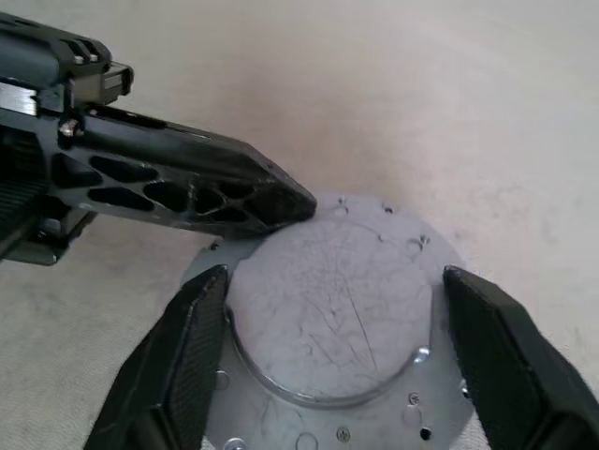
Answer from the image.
Which is closest to the camera between the point at (565, 434) and the point at (467, 369)?
The point at (565, 434).
Pick the farther one: the point at (516, 255) or the point at (298, 235).
The point at (516, 255).
Estimate the distance from the camera to the point at (301, 144).
18 cm.
Tell me if the point at (479, 153) is farther away than the point at (256, 311). (yes/no)
Yes.
what is distance between the point at (467, 369) and the point at (516, 255)
7 cm.
Judging from the image, how far is the point at (565, 434) from the point at (298, 235)?
7 cm.
